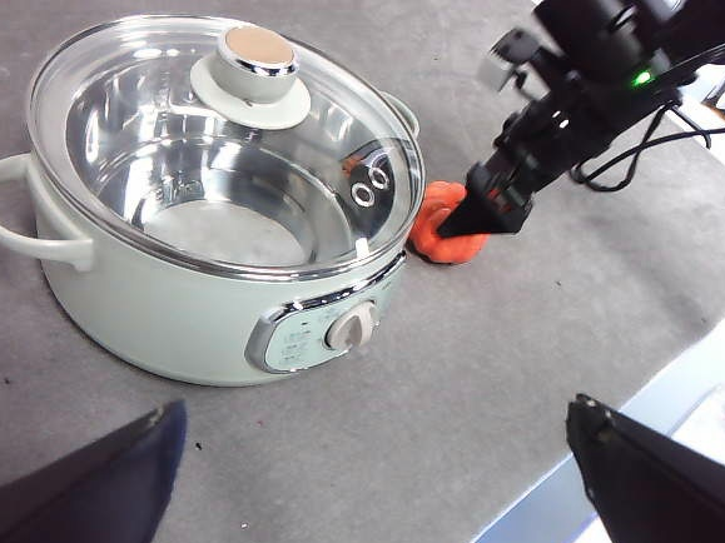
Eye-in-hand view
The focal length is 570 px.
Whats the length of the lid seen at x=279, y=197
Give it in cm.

24cm

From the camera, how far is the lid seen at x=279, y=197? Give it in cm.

49cm

